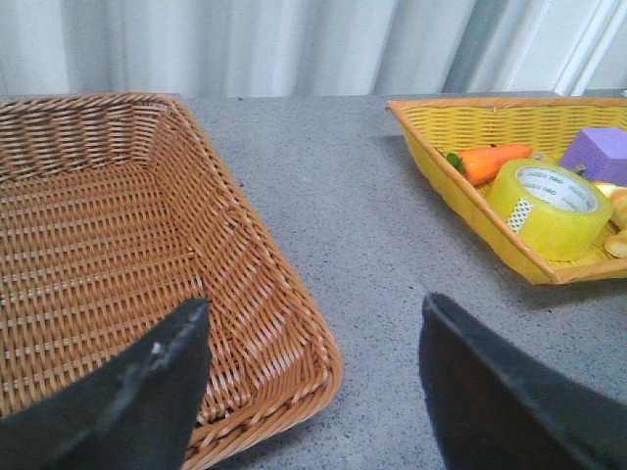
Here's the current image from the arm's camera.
**Question:** How far away along the pointing direction is the tape at pixel column 555, row 210 from the gripper fingertips? Reply in plain English.
**Answer:** Roughly 319 mm ahead of the tips.

**Question:** How far to the side of the end effector does the tape at pixel column 555, row 210 lie? Reply in plain English.
**Answer:** Looks like 227 mm right.

